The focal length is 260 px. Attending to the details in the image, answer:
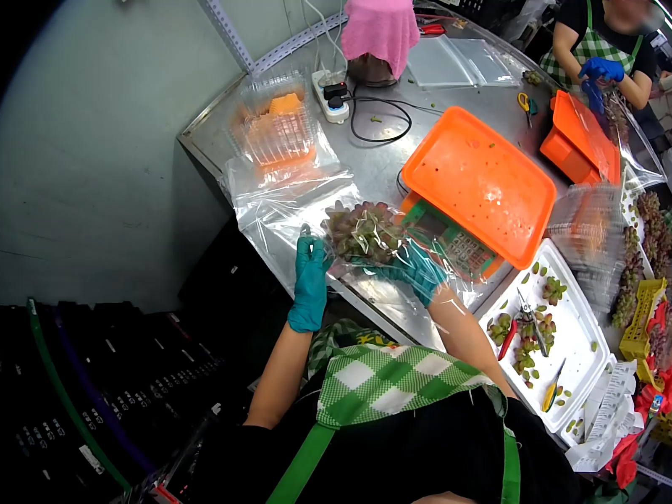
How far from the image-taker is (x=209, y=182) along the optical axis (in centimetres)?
84.7

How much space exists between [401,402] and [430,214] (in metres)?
0.36

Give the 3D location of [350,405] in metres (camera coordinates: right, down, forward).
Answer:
(0.009, 0.130, 0.191)

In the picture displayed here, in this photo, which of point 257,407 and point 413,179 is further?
point 413,179

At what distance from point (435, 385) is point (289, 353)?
0.23 meters

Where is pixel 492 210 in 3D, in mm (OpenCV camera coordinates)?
(288, -80, 410)

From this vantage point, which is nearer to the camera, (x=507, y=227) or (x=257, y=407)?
(x=257, y=407)

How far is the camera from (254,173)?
578mm

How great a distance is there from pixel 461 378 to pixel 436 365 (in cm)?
2.9

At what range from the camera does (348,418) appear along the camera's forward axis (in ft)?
0.58

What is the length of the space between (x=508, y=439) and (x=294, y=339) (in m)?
0.30

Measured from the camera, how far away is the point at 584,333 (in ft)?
1.45

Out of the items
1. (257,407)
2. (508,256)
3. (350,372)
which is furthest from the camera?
(508,256)

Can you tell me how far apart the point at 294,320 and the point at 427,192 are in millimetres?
300

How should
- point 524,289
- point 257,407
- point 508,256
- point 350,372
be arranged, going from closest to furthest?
point 350,372 → point 257,407 → point 508,256 → point 524,289

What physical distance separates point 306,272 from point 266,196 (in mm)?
242

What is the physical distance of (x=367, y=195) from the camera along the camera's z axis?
0.54 metres

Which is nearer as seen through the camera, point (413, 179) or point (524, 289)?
point (413, 179)

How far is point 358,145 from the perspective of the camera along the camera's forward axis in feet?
1.86

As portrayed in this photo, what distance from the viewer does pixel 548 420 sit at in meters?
0.40

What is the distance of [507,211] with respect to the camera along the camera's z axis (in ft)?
1.34

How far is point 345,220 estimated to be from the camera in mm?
415

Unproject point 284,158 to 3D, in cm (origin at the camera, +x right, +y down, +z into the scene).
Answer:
(-11.7, -20.5, 53.8)
